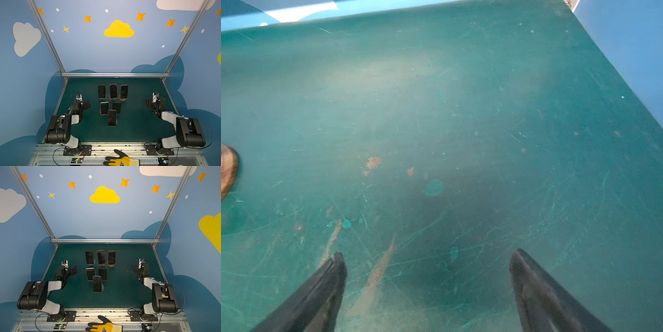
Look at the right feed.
Compute the lateral displacement of the wood-rimmed stand near (221,186) from the center of the fingertips. Left by 0.20 m.
What forward advance puts the fingertips level with the wood-rimmed stand near (221,186)? About 0.10 m.
